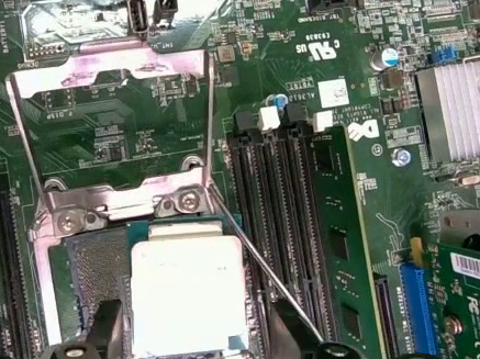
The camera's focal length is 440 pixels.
Input: How broad is the cpu at pixel column 188, row 291? A rough figure will do.
Output: 4 cm
Input: Length of the straight line joining the open socket at pixel column 96, row 273 and the cpu at pixel column 188, row 291? A rough figure will do.
Output: 4 cm
Input: what is distance of the open socket at pixel column 96, row 273 to the camera
A rough figure will do.
Output: 17 cm
